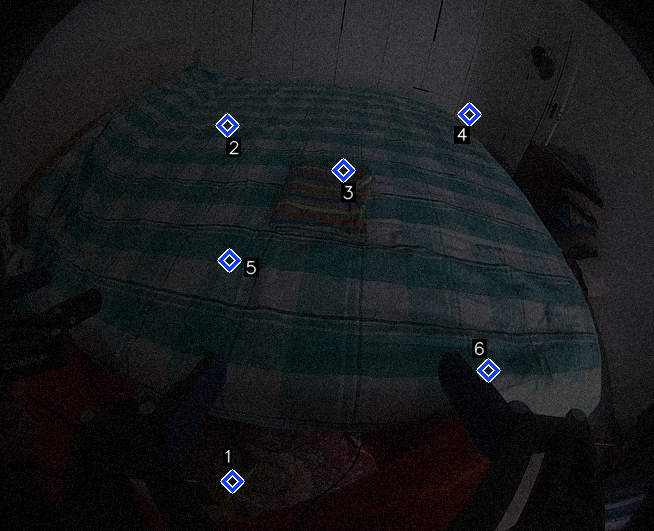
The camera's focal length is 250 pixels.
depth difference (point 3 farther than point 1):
23.7 centimeters
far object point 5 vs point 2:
point 2
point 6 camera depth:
31.6 centimeters
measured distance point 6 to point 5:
47.5 centimeters
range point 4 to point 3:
279.7 centimeters
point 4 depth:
214.5 centimeters
